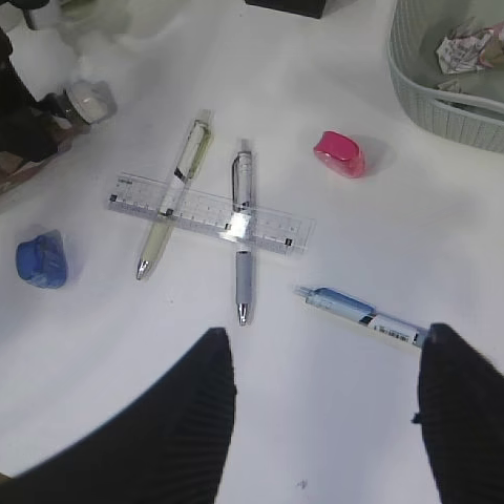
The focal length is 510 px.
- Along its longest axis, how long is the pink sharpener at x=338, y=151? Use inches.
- It's about 1.7 in long.
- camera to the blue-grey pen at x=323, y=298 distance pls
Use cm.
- 37.9 cm, roughly.
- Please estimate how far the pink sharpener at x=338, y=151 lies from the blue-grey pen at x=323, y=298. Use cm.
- Around 10.8 cm, point to point.
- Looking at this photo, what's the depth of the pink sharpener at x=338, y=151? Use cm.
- It's roughly 37.6 cm from the lens.
